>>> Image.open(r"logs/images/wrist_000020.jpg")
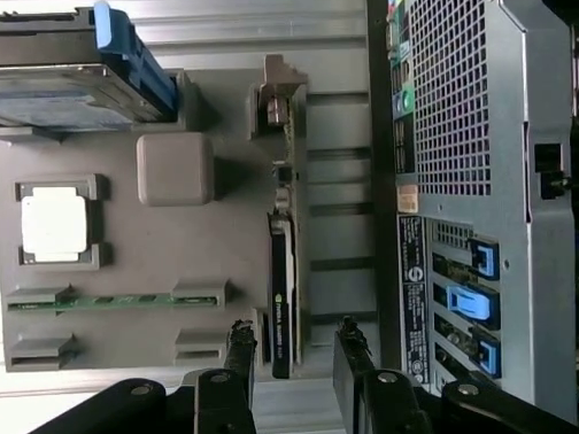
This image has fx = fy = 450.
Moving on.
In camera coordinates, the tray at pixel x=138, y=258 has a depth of 31.6 centimetres.
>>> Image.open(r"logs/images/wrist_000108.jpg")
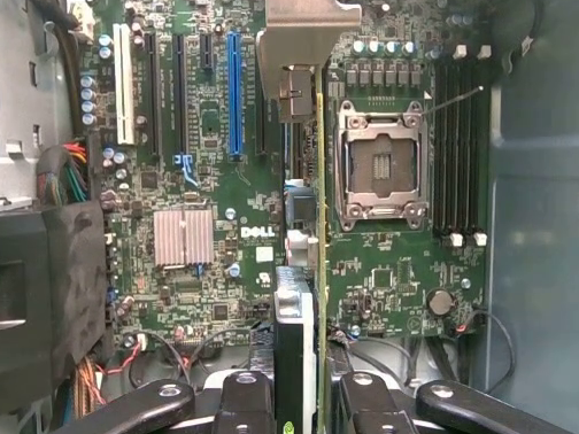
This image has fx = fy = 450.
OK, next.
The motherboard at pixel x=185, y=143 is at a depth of 34.1 centimetres.
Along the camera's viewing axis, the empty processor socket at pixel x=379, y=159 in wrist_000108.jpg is 36.2 centimetres out.
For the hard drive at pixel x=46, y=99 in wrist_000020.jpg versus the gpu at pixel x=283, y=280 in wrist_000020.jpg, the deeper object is the gpu.
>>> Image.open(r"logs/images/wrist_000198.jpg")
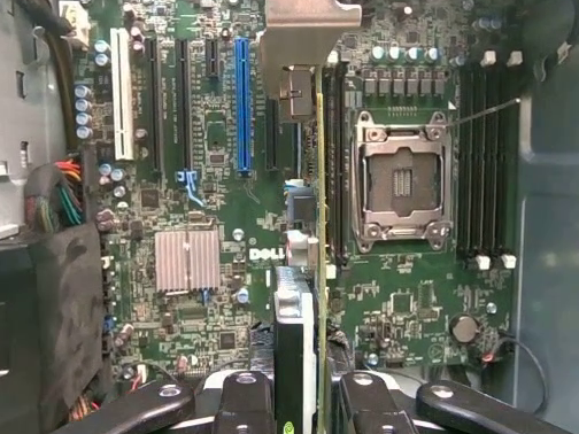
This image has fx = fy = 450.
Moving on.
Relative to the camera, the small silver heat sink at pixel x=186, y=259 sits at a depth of 31.9 centimetres.
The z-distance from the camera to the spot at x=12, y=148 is 23.2 centimetres.
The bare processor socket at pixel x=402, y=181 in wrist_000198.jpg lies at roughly 33.5 centimetres from the camera.
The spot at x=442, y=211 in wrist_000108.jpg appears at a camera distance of 37.2 centimetres.
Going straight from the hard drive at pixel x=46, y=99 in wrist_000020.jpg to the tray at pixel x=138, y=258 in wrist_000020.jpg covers 13.9 centimetres.
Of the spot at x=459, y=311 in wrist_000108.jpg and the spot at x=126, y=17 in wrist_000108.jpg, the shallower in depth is the spot at x=126, y=17 in wrist_000108.jpg.
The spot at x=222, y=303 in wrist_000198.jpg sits 33.0 centimetres from the camera.
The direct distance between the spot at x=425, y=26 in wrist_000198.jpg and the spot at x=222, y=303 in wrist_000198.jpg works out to 25.0 centimetres.
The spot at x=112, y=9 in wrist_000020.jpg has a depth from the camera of 15.4 centimetres.
